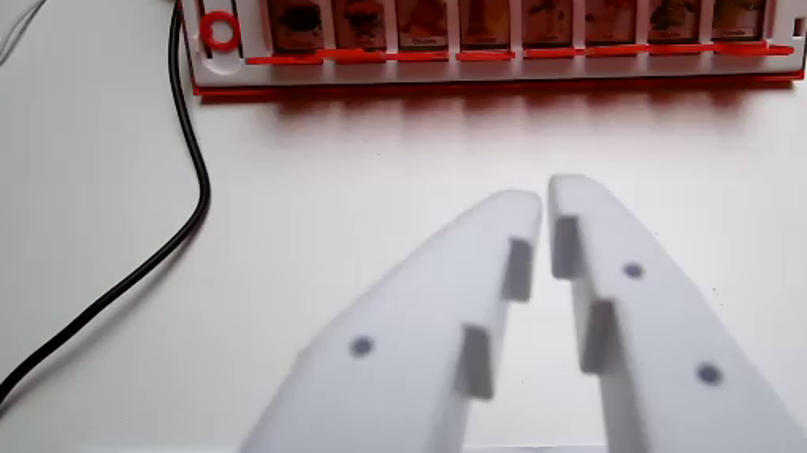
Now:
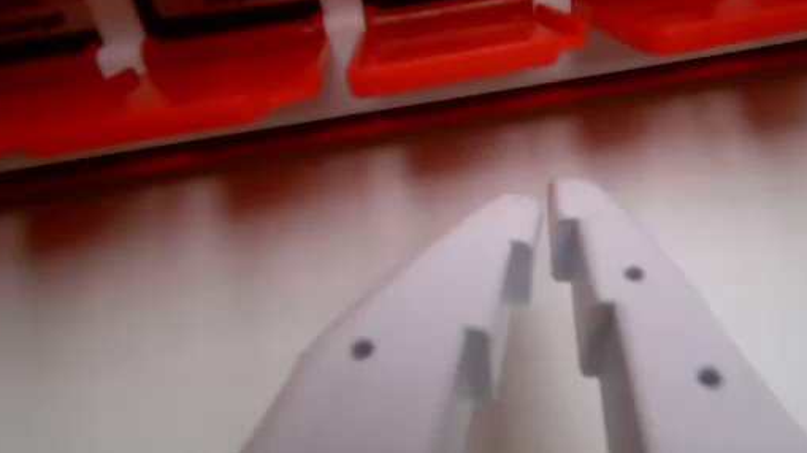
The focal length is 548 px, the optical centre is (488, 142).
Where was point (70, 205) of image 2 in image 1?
[477, 98]
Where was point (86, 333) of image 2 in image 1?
[484, 132]
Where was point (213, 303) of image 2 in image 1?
[523, 129]
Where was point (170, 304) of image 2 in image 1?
[509, 128]
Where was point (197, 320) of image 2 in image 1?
[518, 133]
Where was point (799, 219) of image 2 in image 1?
[726, 133]
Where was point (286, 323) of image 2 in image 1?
[546, 138]
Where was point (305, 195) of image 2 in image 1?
[552, 104]
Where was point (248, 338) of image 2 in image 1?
[534, 140]
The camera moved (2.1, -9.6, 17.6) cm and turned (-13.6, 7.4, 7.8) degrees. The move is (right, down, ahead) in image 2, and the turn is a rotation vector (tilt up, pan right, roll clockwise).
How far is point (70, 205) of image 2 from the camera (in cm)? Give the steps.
In image 1: (477, 98)
Lens distortion: small
Corrected for the turn = (477, 98) rotated by (13.6, -7.4, -7.8) degrees = (388, -32)
Parallax in x = 388 − 70 = 318 px
Pixels from centre = 388 − 488 = -100 px
Depth = (focal length × move right − pixels from centre × move ahead) / parallax = (548 × 2.1 − (-100) × 17.6) / 318 = (1150.8 − (-1760)) / 318 = 2910.8 / 318 = 9.2 cm
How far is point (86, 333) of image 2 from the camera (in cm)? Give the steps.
In image 1: (484, 132)
Lens distortion: small
Corrected for the turn = (484, 132) rotated by (13.6, -7.4, -7.8) degrees = (401, 4)
Parallax in y = 4 − 333 = -329 px
Pixels from centre = 4 − 142 = -138 px
Depth = (focal length × move down − pixels from centre × move ahead) / parallax = (548 × (-9.6) − (-138) × 17.6) / (-329) = (-5260.8 − (-2428.8)) / (-329) = -2832 / (-329) = 8.6 cm
